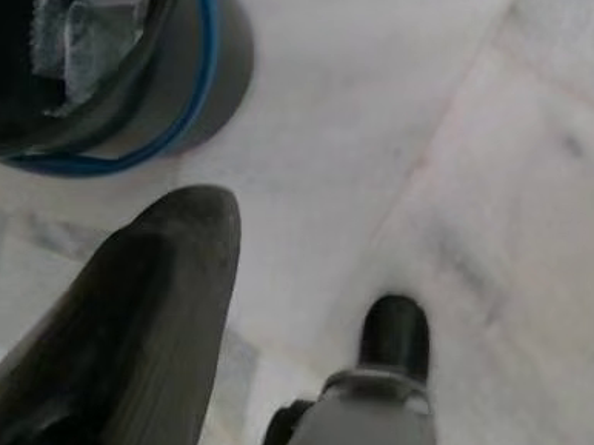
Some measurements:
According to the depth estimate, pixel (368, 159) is 66 cm from the camera.
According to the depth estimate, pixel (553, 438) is 63 cm from the camera.
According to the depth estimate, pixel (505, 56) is 63 cm from the camera.
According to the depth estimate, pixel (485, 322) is 64 cm from the camera.
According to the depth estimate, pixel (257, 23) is 68 cm from the camera.
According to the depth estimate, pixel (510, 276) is 64 cm from the camera.
